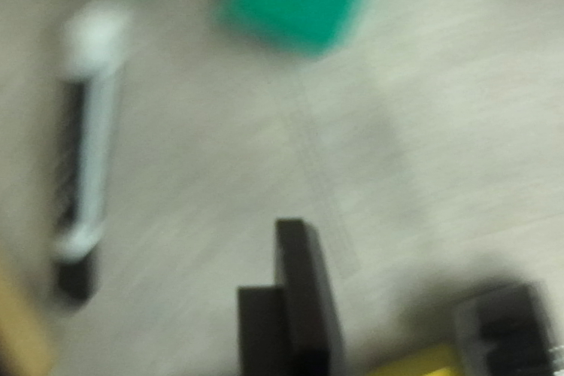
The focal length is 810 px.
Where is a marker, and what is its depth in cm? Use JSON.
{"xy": [95, 36], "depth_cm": 29.3}
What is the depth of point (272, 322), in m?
0.132
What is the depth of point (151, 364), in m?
0.368
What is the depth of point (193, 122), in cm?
31.6
